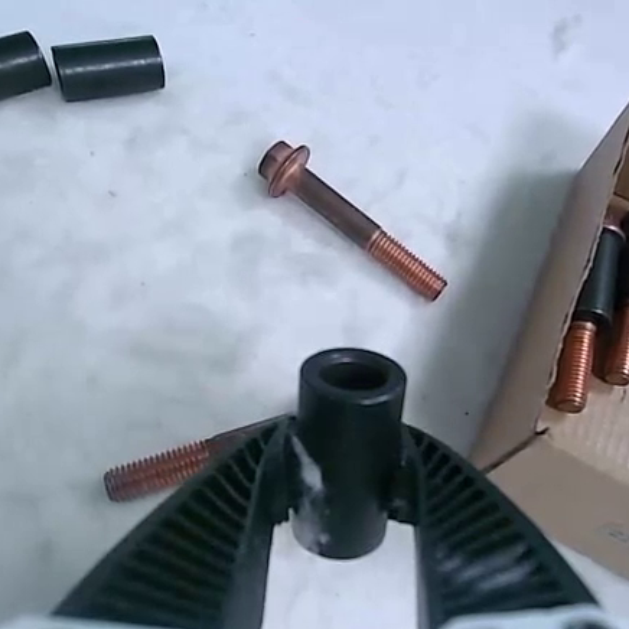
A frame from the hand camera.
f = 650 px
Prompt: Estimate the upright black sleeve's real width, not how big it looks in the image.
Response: about 0.021 m

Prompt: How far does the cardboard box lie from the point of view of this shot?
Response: about 0.194 m

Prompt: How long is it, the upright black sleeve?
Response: about 0.042 m

